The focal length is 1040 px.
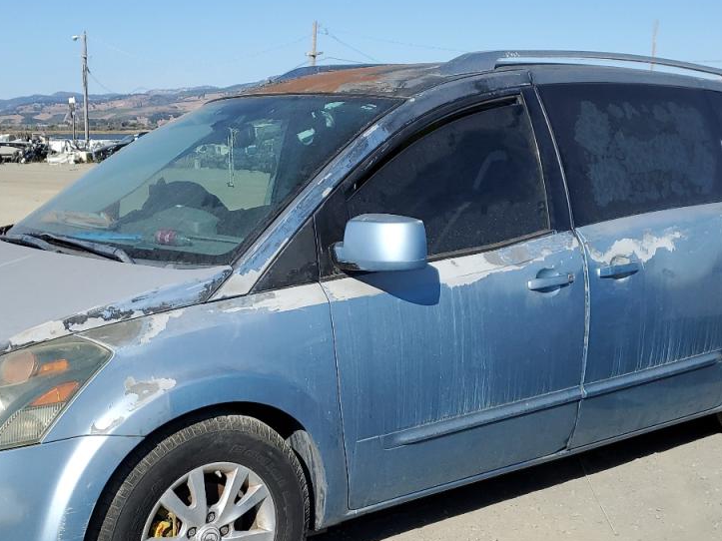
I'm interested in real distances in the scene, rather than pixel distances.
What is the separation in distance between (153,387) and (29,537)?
54 cm

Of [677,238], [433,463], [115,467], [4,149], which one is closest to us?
[115,467]

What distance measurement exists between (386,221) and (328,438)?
75 centimetres

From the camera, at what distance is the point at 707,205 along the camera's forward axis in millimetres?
4740

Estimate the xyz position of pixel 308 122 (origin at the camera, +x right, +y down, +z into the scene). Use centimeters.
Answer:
(-20, -56, 395)

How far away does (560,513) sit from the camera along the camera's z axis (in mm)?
4389

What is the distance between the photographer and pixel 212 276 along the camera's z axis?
3291mm

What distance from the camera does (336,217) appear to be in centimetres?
355

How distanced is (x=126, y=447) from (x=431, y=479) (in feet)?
4.23

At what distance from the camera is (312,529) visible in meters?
3.62

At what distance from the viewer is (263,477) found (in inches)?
128

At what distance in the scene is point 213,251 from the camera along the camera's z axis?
11.4 feet

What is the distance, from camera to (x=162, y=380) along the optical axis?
9.96ft

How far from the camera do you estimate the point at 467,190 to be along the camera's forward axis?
3921 millimetres

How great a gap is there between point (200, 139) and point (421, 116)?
3.39 ft

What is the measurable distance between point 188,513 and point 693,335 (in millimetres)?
2478

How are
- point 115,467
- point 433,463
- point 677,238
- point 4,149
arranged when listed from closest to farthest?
point 115,467 → point 433,463 → point 677,238 → point 4,149

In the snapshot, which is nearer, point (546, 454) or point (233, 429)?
point (233, 429)

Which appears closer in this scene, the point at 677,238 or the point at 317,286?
the point at 317,286

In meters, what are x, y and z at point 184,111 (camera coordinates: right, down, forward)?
(-0.86, -0.77, 5.08)

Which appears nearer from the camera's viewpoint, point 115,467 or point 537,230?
point 115,467

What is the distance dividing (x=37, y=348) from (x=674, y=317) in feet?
8.84

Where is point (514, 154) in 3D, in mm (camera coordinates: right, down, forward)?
(600, -453, 4111)
